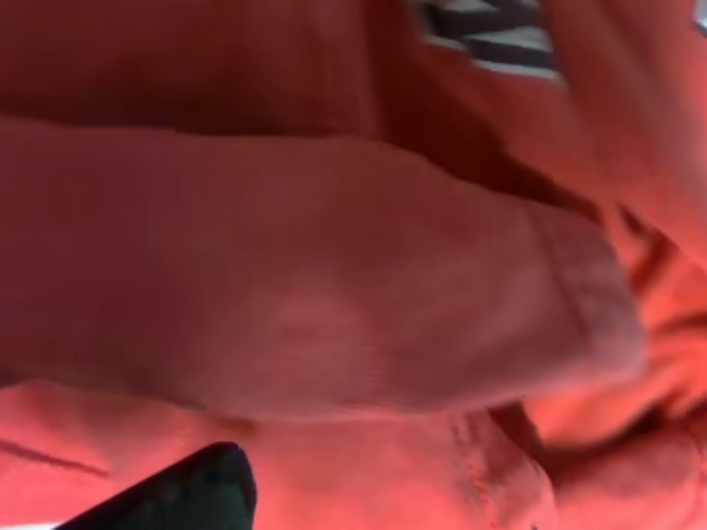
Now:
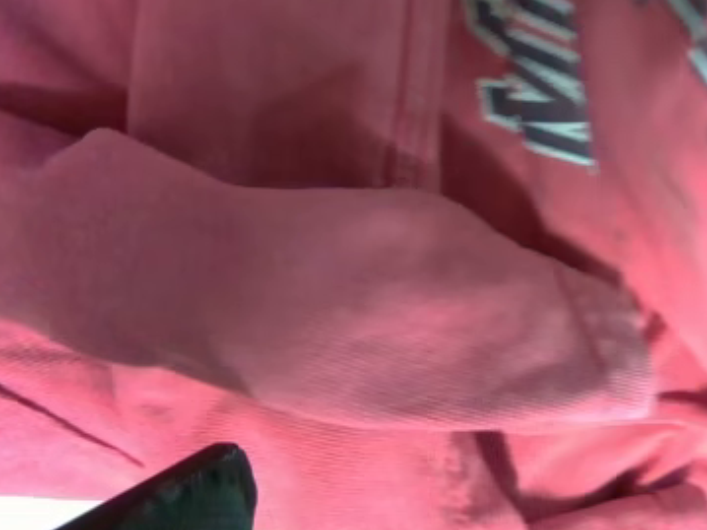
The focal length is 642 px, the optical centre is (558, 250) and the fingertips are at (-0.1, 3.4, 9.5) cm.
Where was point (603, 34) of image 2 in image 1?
out of view
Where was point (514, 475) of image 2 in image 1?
[532, 426]
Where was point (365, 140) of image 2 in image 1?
[275, 80]
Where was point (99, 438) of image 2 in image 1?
[58, 457]
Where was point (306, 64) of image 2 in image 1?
out of view
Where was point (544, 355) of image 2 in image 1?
[517, 323]
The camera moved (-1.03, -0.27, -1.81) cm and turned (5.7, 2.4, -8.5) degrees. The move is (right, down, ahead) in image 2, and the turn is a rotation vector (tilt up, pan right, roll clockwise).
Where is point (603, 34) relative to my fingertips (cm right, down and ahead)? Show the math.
Same point in image 1: out of view, so can't triangulate
Depth by eye ~ 15.9 cm
Right of the camera = (x - centre x) * depth / focal length = (603 - 558) * 15.9 / 642 = 1.1 cm
Down from the camera = (y - centre y) * depth / focal length = (34 - 250) * 15.9 / 642 = -5.3 cm
Offset = (right, down, depth) - fingertips = (1.1, -5.3, 15.9) - (-0.1, 3.4, 9.5) = (1.2, -8.7, 6.4) cm
Would closing now pinch that exact spot? no
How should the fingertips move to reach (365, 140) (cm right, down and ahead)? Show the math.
Same point in image 1: (275, 80)
Lens distortion: small
Corrected for the turn = (275, 80) rotated by (-5.7, -2.4, 8.5) degrees = (273, 103)
Disparity in x = 273 - 365 = -92 px
Pixels from centre = 273 - 558 = -285 px
Depth = (focal length * move right - pixels from centre * move ahead) / disparity = (642 * (-1.03) - (-285) * (-1.81)) / (-92) = (-661.26 - 515.85) / (-92) = -1177.11 / (-92) = 12.8 cm
Right of the camera = (x - centre x) * depth / focal length = (365 - 558) * 12.8 / 642 = -3.8 cm
Down from the camera = (y - centre y) * depth / focal length = (140 - 250) * 12.8 / 642 = -2.2 cm
Offset = (right, down, depth) - fingertips = (-3.8, -2.2, 12.8) - (-0.1, 3.4, 9.5) = (-3.7, -5.6, 3.3) cm
Would closing now pinch that exact spot? no
